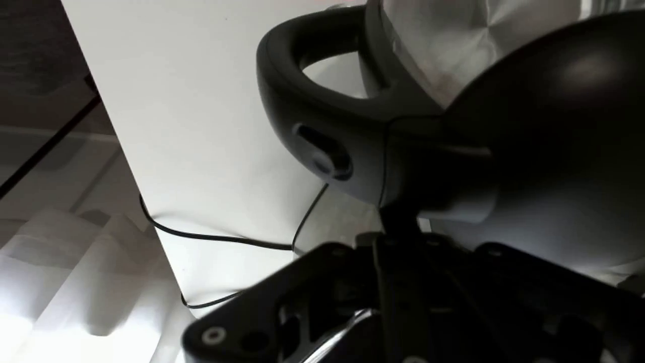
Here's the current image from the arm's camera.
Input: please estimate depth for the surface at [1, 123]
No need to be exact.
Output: around 1652 millimetres
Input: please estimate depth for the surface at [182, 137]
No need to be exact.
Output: around 407 millimetres
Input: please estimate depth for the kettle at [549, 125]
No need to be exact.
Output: around 119 millimetres
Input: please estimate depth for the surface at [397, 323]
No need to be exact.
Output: around 80 millimetres
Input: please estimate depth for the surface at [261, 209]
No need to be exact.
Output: around 474 millimetres
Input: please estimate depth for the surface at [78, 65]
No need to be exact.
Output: around 901 millimetres
